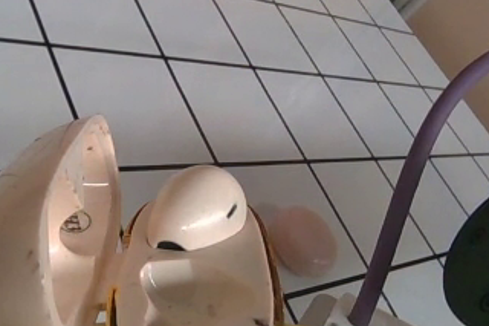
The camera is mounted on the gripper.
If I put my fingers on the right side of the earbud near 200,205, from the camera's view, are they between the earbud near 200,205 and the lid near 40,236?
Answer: No
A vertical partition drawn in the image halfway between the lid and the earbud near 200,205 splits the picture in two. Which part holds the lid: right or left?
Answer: Left
